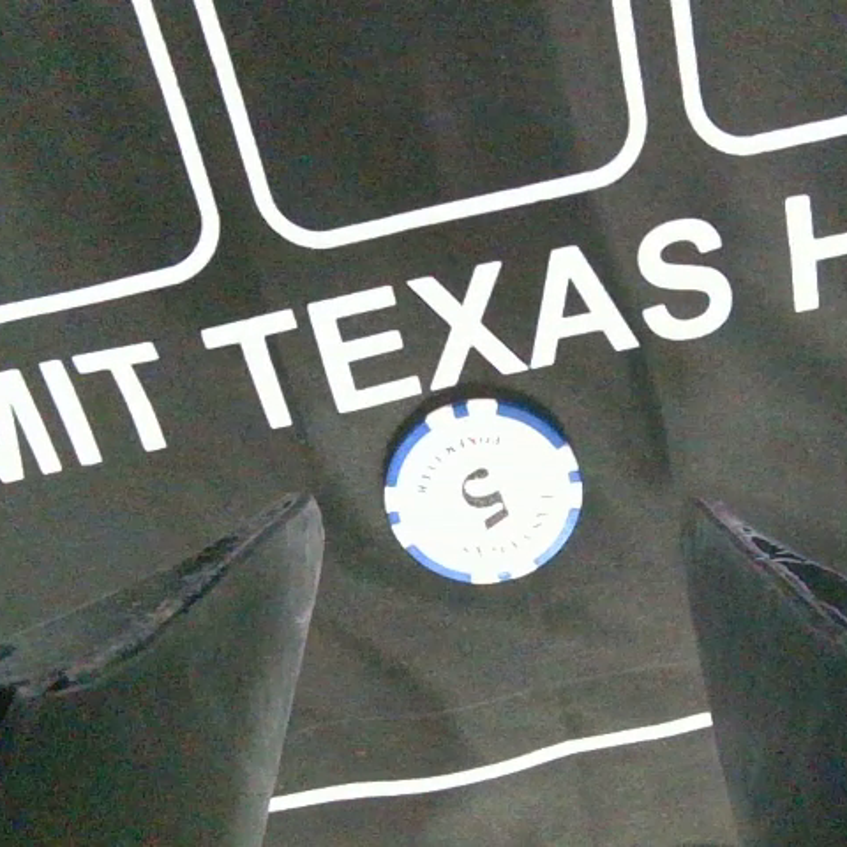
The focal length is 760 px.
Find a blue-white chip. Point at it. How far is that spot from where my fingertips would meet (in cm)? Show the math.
Where the fingertips would meet: pixel (492, 515), depth ≈ 14.9 cm
Blue-white chip: pixel (480, 475), depth ≈ 15.4 cm
Forward = object depth - fingertip depth = 15.4 - 14.9 = 0.5 cm
Right of the fingertips ≈ -0.2 cm
Down from the fingertips ≈ -0.7 cm
Total distance = √(forward² + right² + down²) = √(0.5² + (-0.2)² + (-0.7)²) = 0.9 cm
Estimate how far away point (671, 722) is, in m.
0.179
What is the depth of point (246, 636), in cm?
10.8
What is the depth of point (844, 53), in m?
0.132
